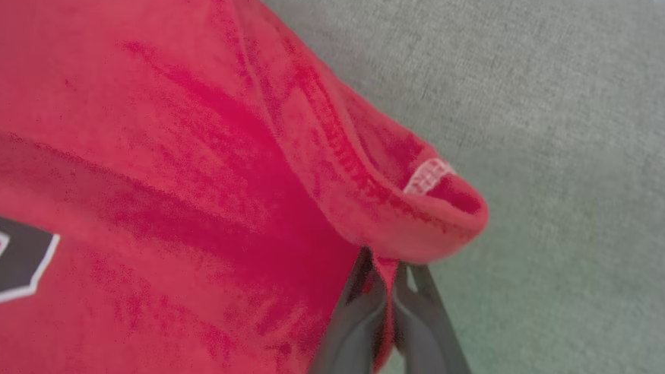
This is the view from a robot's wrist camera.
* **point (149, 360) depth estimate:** 133mm
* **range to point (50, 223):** 144mm
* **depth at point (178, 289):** 135mm
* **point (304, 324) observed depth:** 126mm
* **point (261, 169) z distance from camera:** 138mm
